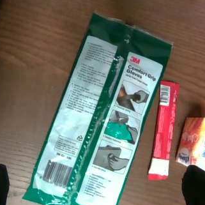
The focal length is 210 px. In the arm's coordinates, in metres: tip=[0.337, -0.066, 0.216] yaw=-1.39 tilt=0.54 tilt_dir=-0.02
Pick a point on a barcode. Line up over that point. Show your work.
Barcode: at (58, 172)
Spot straight below the gripper: (75, 136)
Offset right in the picture: about -0.024 m
Offset up in the picture: about -0.052 m
Picture right, in the arm's axes = (cos(yaw), sin(yaw)) = (cos(-1.39), sin(-1.39)) = (0.180, -0.984)
Picture up, in the arm's axes = (-sin(yaw), cos(yaw)) = (0.984, 0.180)
Move = offset right * picture right + offset up * picture up = -0.024 * (0.180, -0.984) + (-0.052) * (0.984, 0.180) = (-0.055, 0.014) m
New position = tip + move = (0.337, -0.066) + (-0.055, 0.014) = (0.282, -0.052) m
Distance to move = sqrt((-0.055)^2 + 0.014^2) = 0.057 m
Lined up to begin with (within 0.02 m)? 0.057 >= 0.02, so no
